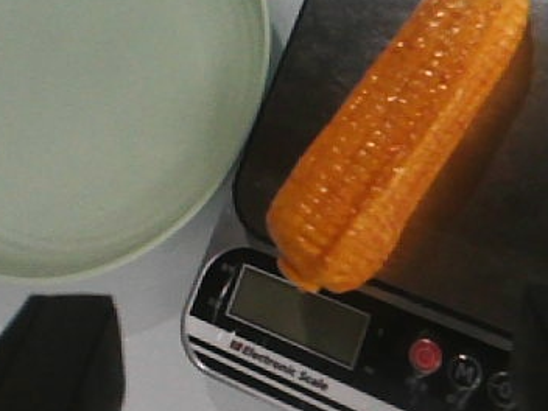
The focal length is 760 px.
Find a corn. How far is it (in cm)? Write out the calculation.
Pixel: (343, 207)
Edges: (356, 87), (452, 151)
Apparent size = sqrt((452 - 356)**2 + (151 - 87)**2) = 115 px
Real size ~ 3.9 cm
Depth = focal length * real size / apparent size = 760 * 3.9 / 115 = 25.8 cm
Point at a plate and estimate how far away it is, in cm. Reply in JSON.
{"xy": [70, 77], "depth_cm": 36.9}
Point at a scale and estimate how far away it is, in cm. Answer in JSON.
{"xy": [394, 363], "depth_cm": 28.4}
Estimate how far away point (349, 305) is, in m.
0.293
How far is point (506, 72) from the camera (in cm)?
28.7
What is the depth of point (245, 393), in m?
0.319
